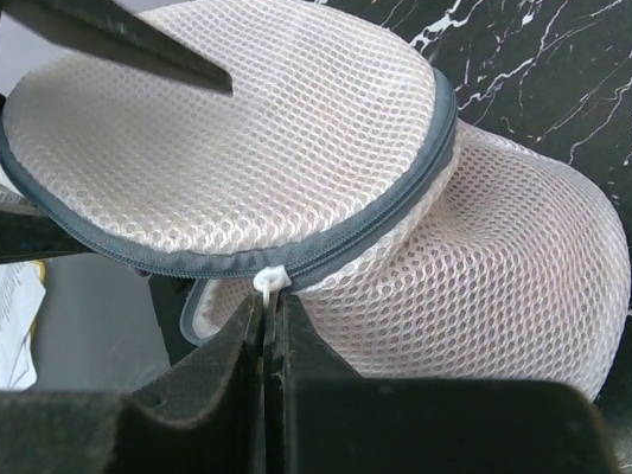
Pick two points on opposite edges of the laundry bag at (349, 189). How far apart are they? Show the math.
Actual span ≈ 22.9 cm
Edges: (1, 121), (624, 244)
Span in the image = √((624 − 1)² + (244 − 121)²) = 635 px
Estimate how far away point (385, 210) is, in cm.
14.9
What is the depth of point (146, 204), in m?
0.150
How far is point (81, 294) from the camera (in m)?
0.699
